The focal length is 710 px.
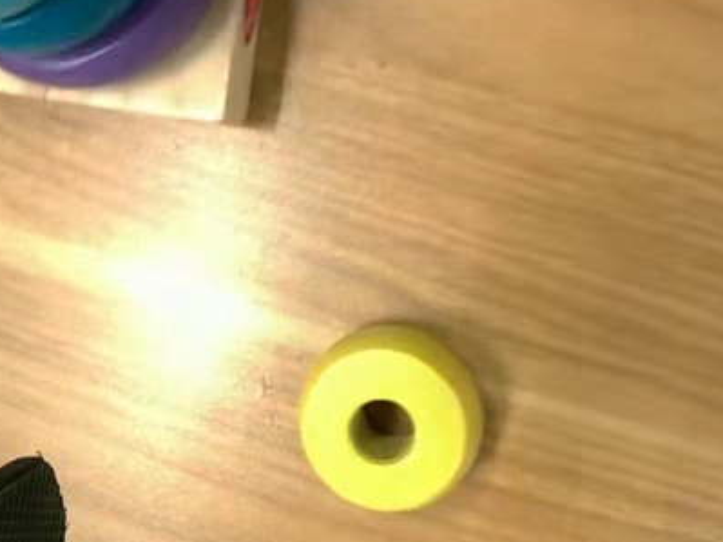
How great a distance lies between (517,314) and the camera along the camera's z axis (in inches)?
7.56

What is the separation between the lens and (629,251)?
0.183 metres

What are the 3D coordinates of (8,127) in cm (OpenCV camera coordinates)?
(-10.8, -4.4, 21.7)

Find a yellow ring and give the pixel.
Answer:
(441, 445)

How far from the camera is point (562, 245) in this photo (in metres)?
0.187

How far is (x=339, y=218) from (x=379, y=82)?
0.039m

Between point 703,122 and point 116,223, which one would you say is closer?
point 703,122

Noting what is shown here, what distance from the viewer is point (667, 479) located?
7.45 inches

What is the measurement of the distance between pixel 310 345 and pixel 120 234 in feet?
0.218

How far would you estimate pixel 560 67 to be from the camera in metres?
0.181

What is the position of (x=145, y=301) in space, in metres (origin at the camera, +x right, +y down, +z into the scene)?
(-0.064, 0.009, 0.214)

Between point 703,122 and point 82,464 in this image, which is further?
point 82,464

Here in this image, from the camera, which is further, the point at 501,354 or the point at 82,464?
the point at 82,464

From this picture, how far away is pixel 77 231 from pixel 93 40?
72 millimetres

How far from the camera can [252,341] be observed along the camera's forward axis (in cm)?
20.9

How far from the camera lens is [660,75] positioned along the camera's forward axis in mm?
176

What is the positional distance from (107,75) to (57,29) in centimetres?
2.4

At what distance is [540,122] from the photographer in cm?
18.4

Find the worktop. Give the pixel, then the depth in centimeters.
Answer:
(645,254), 18.3 centimeters
